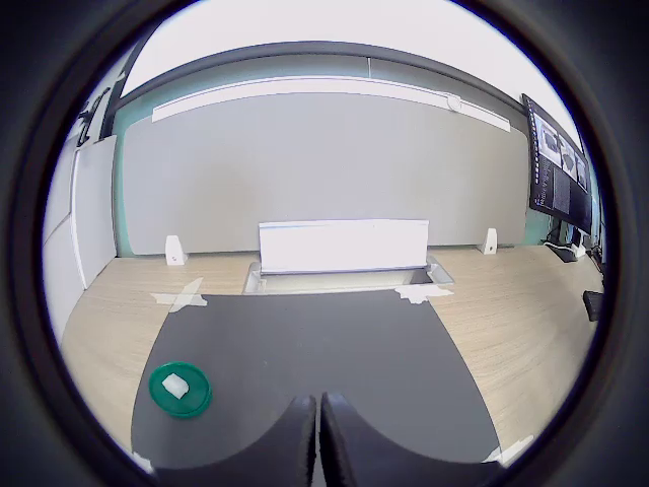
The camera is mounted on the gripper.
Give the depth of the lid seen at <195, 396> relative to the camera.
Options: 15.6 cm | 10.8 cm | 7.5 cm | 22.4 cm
22.4 cm
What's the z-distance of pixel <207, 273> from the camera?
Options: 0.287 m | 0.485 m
0.485 m
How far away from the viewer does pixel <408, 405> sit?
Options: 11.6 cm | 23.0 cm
23.0 cm
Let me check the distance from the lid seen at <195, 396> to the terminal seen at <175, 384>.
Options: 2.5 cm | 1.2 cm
2.5 cm
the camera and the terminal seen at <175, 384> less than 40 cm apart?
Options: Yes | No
Yes
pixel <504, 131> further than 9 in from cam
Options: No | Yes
Yes
